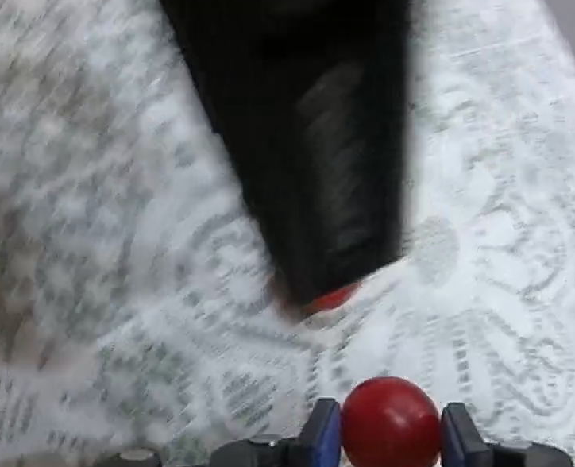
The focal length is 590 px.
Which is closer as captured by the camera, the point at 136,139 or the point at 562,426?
the point at 136,139

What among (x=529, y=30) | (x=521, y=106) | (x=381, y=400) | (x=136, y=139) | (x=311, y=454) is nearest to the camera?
(x=311, y=454)

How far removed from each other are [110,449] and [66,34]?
0.438 ft

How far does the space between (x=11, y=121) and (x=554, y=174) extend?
0.308m

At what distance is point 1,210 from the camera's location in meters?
0.159

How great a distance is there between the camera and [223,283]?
0.634 ft

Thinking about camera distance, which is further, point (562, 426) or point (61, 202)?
point (562, 426)

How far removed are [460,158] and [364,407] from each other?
18.0 cm

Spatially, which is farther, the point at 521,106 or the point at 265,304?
the point at 521,106

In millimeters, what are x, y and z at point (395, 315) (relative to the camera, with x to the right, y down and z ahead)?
(42, 32, 231)

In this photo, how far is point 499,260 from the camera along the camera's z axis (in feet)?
0.928

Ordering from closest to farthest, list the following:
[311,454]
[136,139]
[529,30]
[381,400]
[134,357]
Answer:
[311,454] < [381,400] < [134,357] < [136,139] < [529,30]

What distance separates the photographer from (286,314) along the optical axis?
202 mm

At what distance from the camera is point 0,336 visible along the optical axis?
0.148 meters

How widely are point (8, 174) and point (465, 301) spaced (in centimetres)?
19.5

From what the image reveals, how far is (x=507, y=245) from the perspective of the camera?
0.291 metres

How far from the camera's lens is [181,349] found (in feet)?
0.581

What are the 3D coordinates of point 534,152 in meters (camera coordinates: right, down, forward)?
(0.149, -0.051, 0.339)

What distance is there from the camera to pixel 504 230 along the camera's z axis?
293 mm

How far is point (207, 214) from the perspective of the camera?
0.198m

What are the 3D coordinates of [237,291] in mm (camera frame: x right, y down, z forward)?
(-17, 19, 195)

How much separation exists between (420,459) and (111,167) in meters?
0.126

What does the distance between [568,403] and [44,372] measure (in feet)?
0.844
